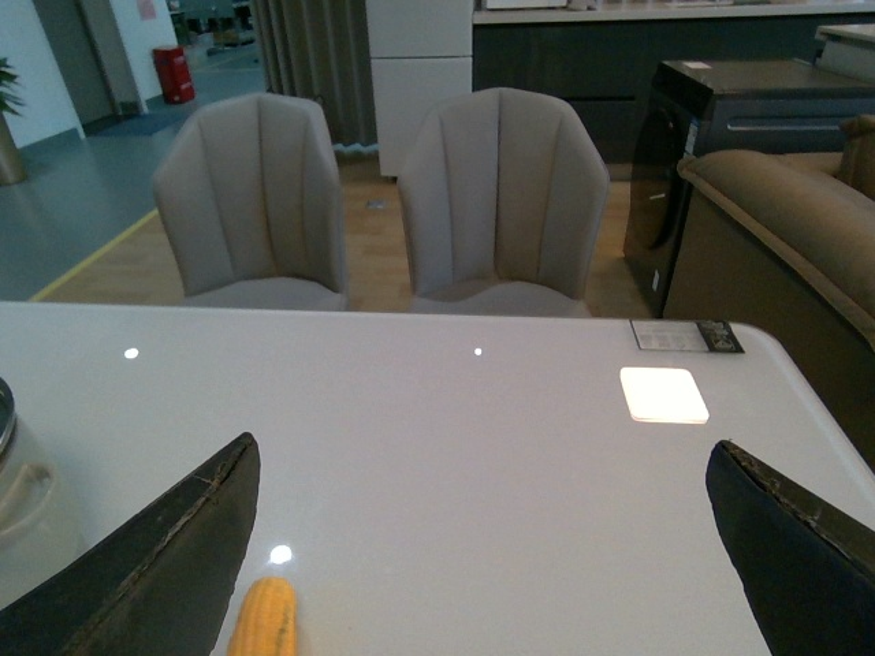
Operator: distance from fingertips to the corn at <265, 621>, in cm? No need to be exact. Don't use digits.
Robot: thirty-five centimetres
